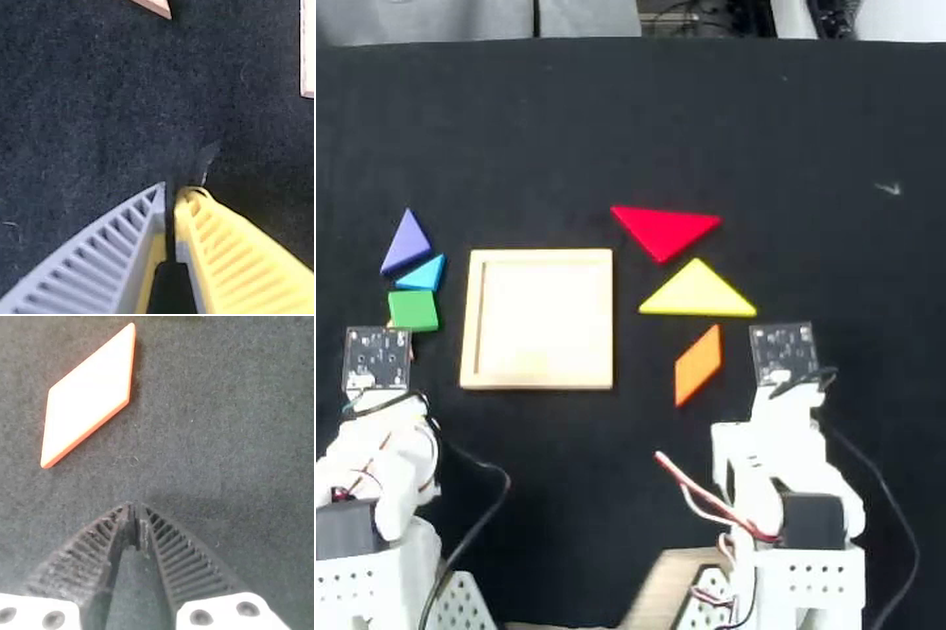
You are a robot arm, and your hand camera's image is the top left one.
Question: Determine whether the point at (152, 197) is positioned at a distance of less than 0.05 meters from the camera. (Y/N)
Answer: N

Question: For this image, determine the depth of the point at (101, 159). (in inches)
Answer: 6

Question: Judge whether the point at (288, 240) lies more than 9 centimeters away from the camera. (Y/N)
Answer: Y

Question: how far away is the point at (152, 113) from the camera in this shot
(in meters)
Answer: 0.14

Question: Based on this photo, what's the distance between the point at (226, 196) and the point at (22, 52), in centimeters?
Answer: 7

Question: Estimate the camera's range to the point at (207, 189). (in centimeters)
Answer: 14

